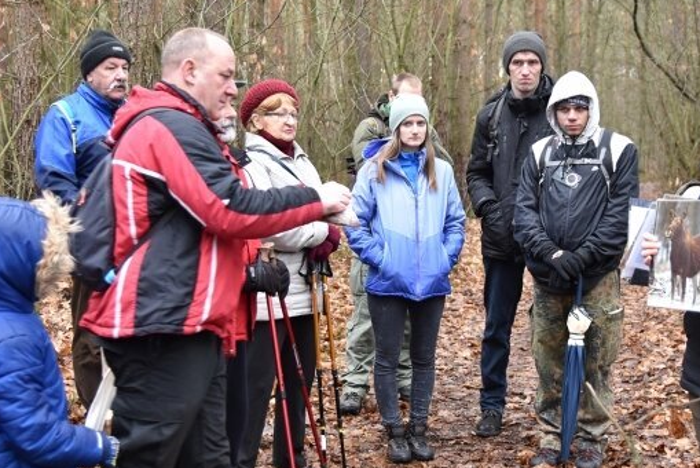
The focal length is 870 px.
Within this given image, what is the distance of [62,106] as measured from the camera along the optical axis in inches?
182

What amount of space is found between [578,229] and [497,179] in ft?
3.47

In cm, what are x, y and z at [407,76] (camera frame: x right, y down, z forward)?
(49, -132, 741)

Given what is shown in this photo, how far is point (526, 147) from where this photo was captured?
20.0 ft

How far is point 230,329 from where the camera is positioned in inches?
141

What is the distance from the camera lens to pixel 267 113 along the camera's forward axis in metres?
4.81

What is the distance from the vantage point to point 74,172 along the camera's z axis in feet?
15.1

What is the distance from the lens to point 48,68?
35.8 ft

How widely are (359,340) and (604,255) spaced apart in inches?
97.9

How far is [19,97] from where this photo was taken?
9104 millimetres

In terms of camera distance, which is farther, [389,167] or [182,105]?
[389,167]

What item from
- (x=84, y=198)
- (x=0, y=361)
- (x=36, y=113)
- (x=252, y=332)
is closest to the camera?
(x=0, y=361)

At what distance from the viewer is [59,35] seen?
11.1m

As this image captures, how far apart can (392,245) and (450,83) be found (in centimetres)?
1177

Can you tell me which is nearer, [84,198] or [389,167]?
[84,198]

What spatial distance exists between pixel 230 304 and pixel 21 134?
7.39 m

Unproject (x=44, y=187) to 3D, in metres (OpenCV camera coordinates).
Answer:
(-1.52, -0.23, 4.44)

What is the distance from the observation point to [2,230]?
9.48 ft

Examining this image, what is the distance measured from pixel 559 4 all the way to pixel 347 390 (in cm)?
1743

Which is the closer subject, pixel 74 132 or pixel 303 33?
pixel 74 132

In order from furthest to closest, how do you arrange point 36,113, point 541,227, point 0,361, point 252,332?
point 36,113 > point 541,227 > point 252,332 > point 0,361

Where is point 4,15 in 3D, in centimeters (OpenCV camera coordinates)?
(-427, -269, 1120)

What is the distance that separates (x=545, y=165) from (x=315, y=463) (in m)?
2.41
